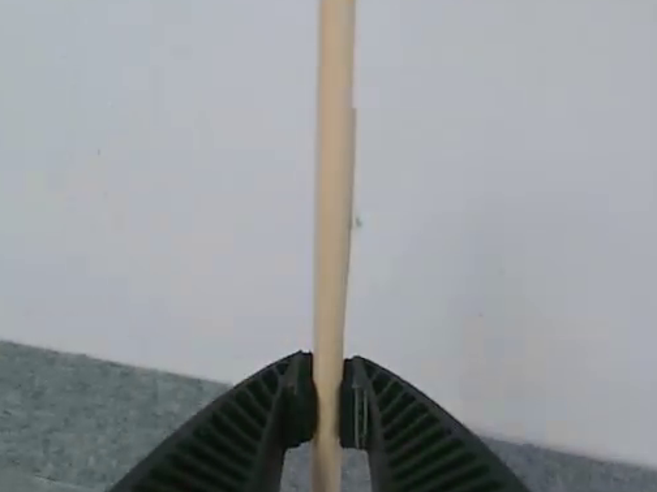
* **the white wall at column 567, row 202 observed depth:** 35.3 centimeters
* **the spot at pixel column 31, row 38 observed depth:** 35.7 centimeters
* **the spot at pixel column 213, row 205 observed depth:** 39.7 centimeters
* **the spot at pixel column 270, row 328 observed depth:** 44.7 centimeters
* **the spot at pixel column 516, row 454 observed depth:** 45.4 centimeters
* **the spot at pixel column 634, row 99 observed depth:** 31.4 centimeters
